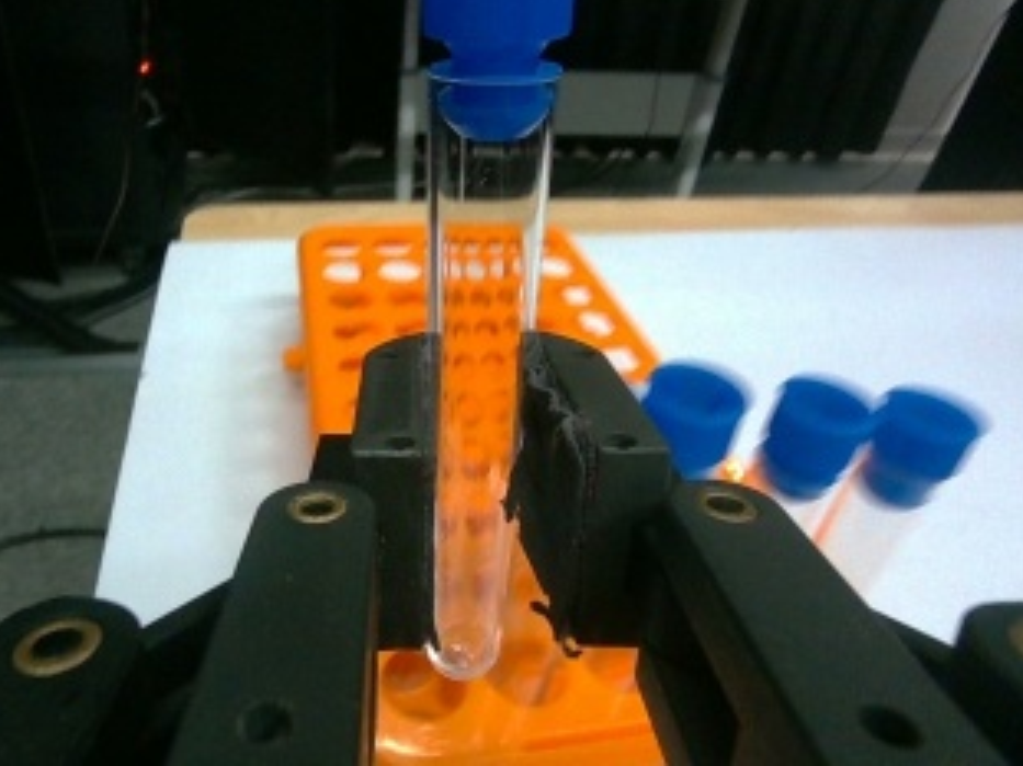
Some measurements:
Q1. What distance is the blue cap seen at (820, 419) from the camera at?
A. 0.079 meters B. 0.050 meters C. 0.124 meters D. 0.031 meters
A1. C

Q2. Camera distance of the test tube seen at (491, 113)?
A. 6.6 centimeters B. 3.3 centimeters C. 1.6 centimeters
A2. A

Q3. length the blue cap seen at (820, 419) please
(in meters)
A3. 0.022 meters

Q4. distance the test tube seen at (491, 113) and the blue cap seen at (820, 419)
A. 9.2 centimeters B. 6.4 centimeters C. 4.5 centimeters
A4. A

